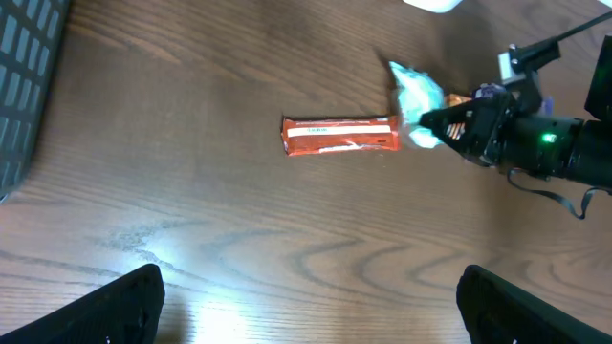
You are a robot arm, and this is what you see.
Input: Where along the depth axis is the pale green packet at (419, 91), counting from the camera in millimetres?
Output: 377 mm.
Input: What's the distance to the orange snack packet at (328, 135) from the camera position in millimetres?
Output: 421 mm.
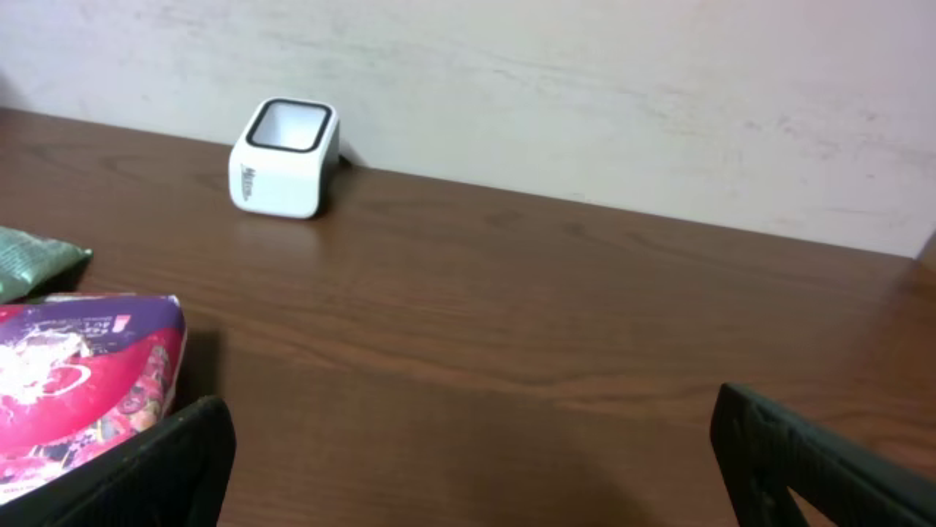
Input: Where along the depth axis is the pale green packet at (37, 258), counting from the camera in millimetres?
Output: 323 mm.
